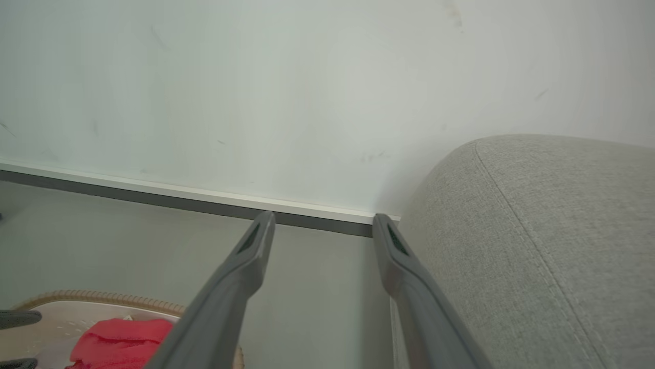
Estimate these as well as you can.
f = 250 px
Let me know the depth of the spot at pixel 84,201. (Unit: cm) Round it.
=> roughly 58 cm
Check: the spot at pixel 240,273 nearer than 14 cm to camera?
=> yes
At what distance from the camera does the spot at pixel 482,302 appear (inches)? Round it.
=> roughly 7 in
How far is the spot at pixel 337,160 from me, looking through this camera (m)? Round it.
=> roughly 0.47 m
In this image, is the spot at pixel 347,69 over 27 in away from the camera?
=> no
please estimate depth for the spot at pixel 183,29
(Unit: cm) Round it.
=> roughly 36 cm
